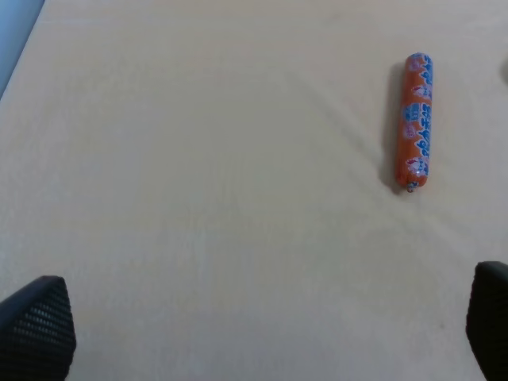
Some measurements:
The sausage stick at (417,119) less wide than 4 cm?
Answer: Yes.
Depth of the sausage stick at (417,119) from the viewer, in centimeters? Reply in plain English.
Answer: 43.6 cm from the camera.
